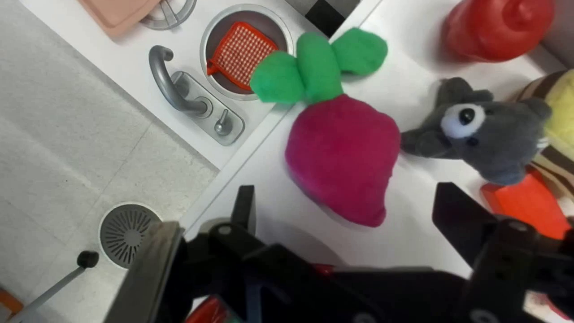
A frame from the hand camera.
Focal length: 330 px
Operator: Check whether point (341, 89) lies at a greater depth than point (19, 22). Return a boolean.
Robot: false
Operator: Measure the straight-line distance from point (341, 89) to the purple toy at (343, 152).
Robot: 4.0 cm
Operator: How far from the camera would you say the purple toy at (343, 152) is?
Robot: 16.9 cm
Operator: Judge whether point (232, 66) lies more than 100 cm away from the camera. Return a boolean.
Robot: false
Operator: distance camera point (418, 295)
Robot: 8.6 cm
Operator: Report the depth value at point (297, 62).
Robot: 19.2 cm
Operator: In this picture, how far from the camera is point (74, 264)?
Robot: 114.6 cm
Operator: How far does point (18, 167) lie from the point of view of this shot?
Robot: 110.5 cm
